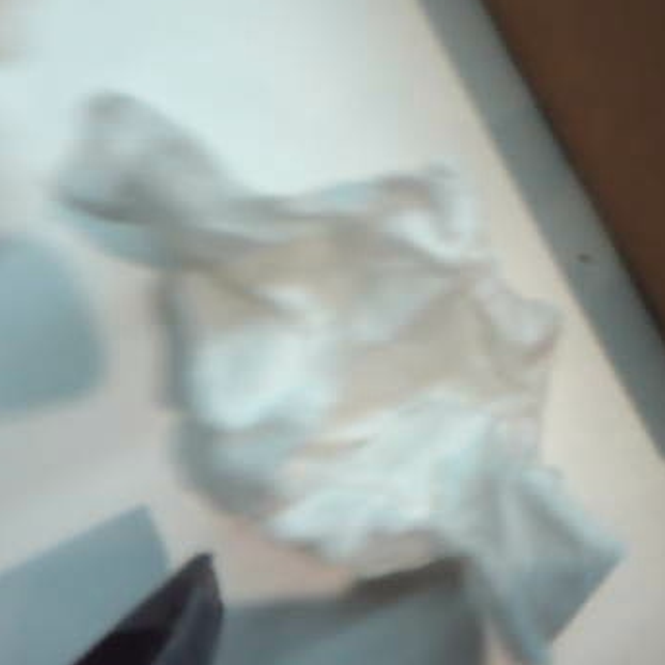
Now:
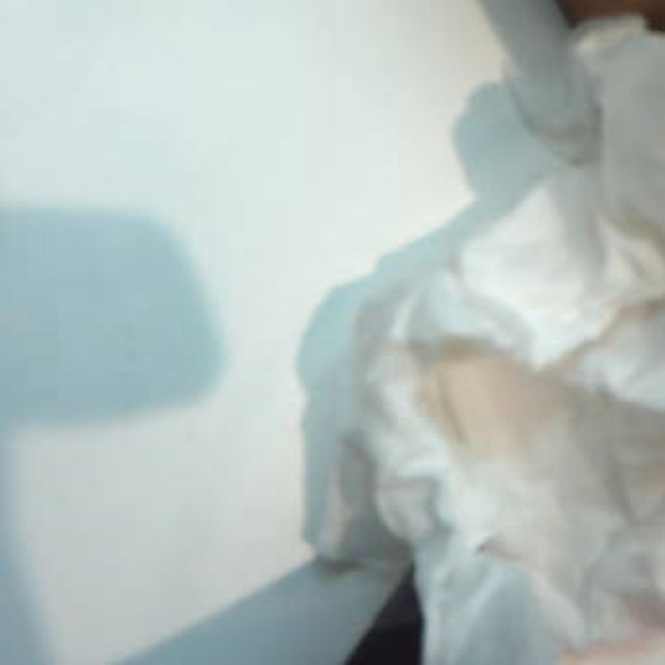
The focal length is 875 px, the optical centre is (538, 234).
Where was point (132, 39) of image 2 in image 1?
[165, 72]
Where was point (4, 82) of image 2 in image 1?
[63, 104]
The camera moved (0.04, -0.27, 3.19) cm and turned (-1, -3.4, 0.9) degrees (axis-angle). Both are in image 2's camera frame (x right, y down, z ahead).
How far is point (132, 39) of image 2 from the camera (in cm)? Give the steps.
Same point in image 1: (165, 72)
Lens distortion: small
With the camera's turn undone = (165, 72) rotated by (1, 3.4, -0.9) degrees = (221, 65)
Parallax in x = 221 − 132 = 89 px
Pixels from centre = 221 − 538 = -317 px
Depth = (focal length × move right − pixels from centre × move ahead) ÷ parallax = (875 × 0.04 − (-317) × 3.19) ÷ 89 = (35 − (-1011.23)) ÷ 89 = 1046.23 ÷ 89 = 11.8 cm
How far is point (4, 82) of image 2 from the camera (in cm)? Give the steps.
Same point in image 1: (63, 104)
Lens distortion: small
With the camera's turn undone = (63, 104) rotated by (1, 3.4, -0.9) degrees = (125, 99)
Parallax in x = 125 − 4 = 121 px
Pixels from centre = 125 − 538 = -413 px
Depth = (focal length × move right − pixels from centre × move ahead) ÷ parallax = (875 × 0.04 − (-413) × 3.19) ÷ 121 = (35 − (-1317.47)) ÷ 121 = 1352.47 ÷ 121 = 11.2 cm
